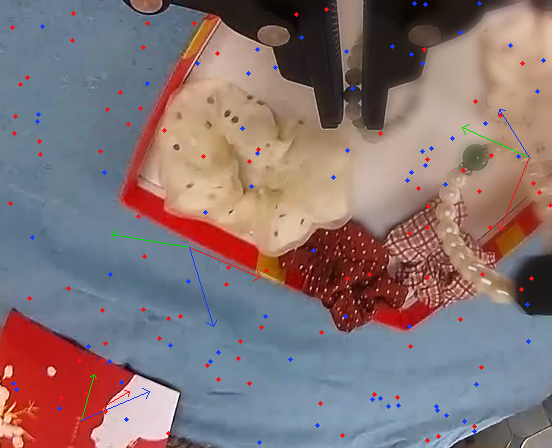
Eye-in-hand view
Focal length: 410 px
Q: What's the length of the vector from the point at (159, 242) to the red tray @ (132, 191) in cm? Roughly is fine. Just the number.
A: 6
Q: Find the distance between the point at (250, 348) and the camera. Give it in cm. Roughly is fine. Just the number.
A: 40
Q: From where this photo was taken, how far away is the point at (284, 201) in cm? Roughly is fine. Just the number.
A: 25
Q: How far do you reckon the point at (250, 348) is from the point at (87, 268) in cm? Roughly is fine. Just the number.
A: 18
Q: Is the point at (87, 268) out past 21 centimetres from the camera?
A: Yes
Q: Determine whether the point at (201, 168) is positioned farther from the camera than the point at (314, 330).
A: No
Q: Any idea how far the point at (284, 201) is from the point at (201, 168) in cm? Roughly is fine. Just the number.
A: 6
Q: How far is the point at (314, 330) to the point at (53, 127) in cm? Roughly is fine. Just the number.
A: 29
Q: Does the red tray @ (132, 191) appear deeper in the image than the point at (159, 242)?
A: No
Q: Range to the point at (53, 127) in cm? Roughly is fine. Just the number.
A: 26
